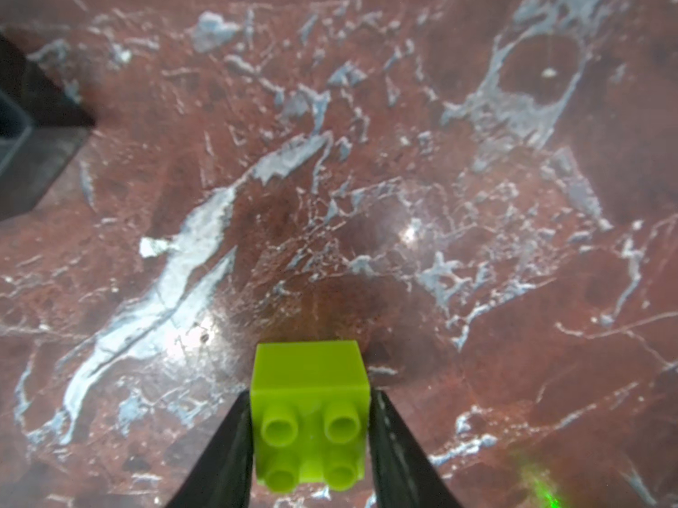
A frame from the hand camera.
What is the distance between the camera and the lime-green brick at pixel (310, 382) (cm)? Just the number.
8.2

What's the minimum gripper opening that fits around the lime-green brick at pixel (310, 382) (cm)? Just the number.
3.1

